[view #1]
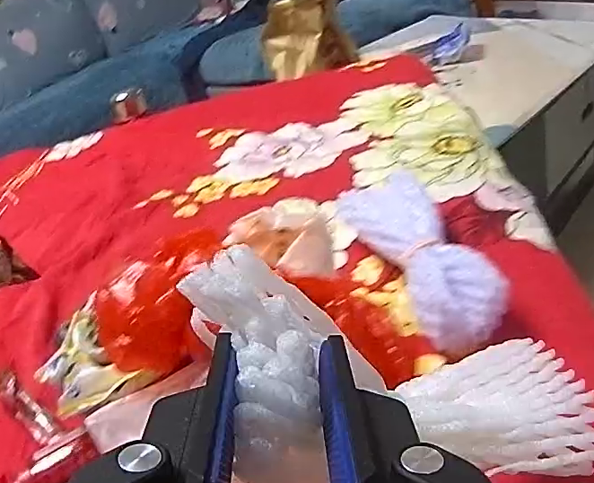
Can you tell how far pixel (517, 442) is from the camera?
Approximately 14.2 centimetres.

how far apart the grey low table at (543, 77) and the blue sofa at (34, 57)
Approximately 227.7 centimetres.

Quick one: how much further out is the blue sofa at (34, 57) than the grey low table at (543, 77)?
Approximately 132.0 centimetres.

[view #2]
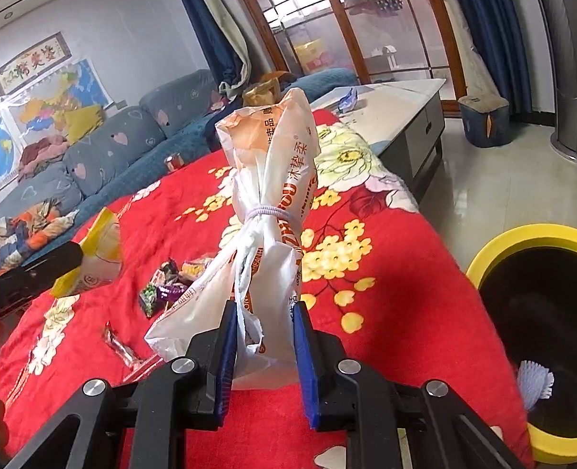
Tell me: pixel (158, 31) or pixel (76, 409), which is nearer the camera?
Pixel (76, 409).

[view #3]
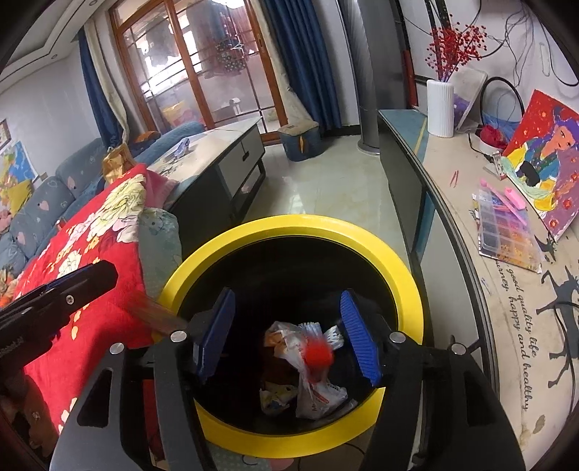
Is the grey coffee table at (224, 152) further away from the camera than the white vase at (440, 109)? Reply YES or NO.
YES.

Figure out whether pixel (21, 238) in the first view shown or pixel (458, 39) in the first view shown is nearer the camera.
Pixel (21, 238) in the first view shown.

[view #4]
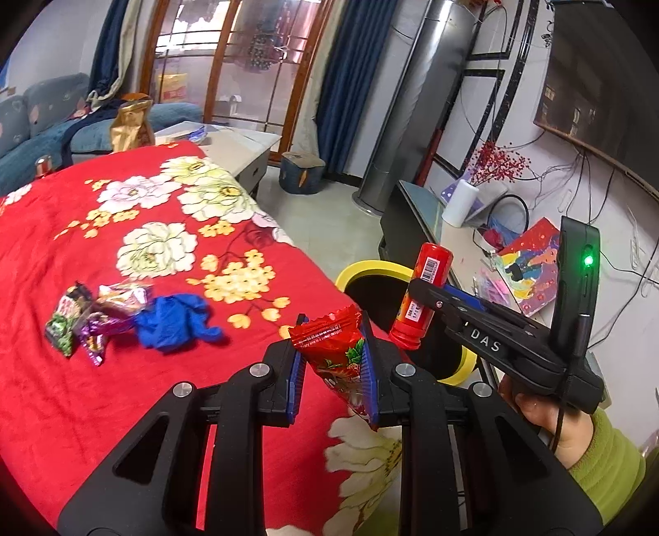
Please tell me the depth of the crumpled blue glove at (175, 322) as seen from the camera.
Approximately 18.3 centimetres.

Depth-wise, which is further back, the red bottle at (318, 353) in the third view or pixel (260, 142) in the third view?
Pixel (260, 142) in the third view.

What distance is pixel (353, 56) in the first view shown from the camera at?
Approximately 112.0 centimetres.

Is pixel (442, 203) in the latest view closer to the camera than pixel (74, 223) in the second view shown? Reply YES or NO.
YES.

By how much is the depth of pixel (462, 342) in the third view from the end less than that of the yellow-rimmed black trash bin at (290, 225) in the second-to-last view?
12.1 centimetres.

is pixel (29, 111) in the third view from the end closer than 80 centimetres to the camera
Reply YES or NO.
NO.

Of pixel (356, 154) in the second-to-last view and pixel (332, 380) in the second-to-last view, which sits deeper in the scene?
Pixel (356, 154) in the second-to-last view.

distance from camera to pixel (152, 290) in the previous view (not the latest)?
Approximately 21.0 centimetres.

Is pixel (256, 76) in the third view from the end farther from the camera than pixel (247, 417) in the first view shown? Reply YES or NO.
YES.

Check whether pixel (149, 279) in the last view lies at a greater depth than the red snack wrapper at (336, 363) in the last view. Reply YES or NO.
YES.

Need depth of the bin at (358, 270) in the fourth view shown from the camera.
Approximately 43.4 centimetres.

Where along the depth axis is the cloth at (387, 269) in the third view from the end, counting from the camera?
Approximately 23.7 centimetres.

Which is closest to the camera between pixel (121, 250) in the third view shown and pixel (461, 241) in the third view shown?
Pixel (121, 250) in the third view shown.

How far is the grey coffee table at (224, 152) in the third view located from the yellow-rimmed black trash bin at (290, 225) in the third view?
Approximately 82.7 centimetres.

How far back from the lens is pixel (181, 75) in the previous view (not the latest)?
Approximately 167.4 centimetres.

